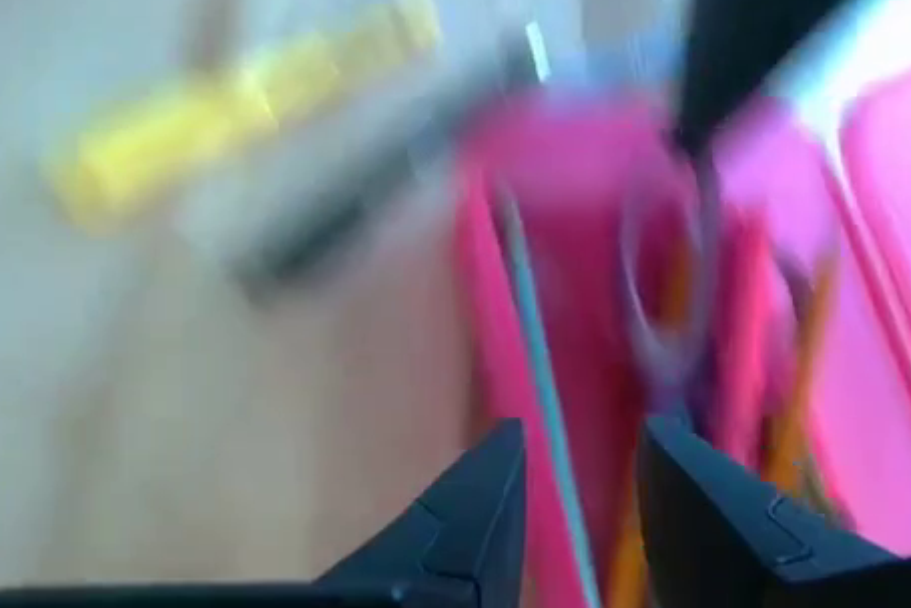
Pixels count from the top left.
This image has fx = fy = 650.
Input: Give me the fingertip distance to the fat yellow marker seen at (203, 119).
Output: ~0.159 m
